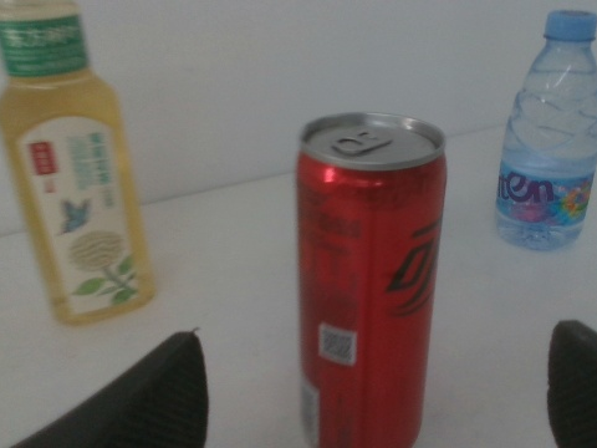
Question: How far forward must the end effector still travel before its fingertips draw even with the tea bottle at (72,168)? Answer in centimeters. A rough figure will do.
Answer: approx. 19 centimeters

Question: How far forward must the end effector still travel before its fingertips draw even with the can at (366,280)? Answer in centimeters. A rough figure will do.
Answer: approx. 8 centimeters

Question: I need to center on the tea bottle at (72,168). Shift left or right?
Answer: left

